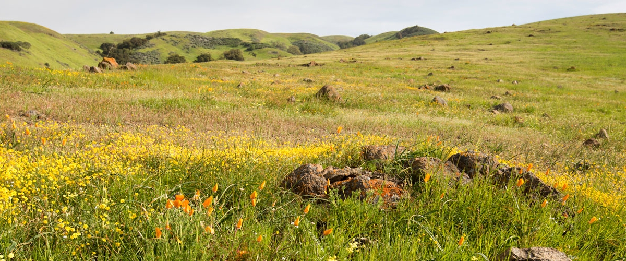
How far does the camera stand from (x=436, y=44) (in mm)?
67312

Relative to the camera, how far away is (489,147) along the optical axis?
793 centimetres

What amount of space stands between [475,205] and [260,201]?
220 cm

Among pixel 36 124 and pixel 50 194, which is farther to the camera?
pixel 36 124

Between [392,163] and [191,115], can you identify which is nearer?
[392,163]

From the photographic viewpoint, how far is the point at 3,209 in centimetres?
260

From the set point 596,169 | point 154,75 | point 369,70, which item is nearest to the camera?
point 596,169

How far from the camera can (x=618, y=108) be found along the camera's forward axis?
1720cm

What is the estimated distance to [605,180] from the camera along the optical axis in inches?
197

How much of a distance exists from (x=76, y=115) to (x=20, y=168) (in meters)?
4.76

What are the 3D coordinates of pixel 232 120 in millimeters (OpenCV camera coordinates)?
(-2052, -261, 8516)

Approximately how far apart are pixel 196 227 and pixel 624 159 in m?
9.74

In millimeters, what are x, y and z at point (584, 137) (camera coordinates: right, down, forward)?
(8568, 206, 10484)

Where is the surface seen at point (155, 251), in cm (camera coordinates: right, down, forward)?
(-115, 88, 243)

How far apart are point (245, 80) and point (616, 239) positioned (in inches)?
708

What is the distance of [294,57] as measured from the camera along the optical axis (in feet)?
190

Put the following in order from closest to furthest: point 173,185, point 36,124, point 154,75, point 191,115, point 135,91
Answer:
point 173,185 < point 36,124 < point 191,115 < point 135,91 < point 154,75

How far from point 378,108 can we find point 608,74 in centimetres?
3297

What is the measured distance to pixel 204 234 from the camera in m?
2.41

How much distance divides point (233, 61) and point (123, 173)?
43.0 metres

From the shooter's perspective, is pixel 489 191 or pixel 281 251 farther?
pixel 489 191

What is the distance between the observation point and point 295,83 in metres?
20.5

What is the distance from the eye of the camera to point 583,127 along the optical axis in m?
11.8
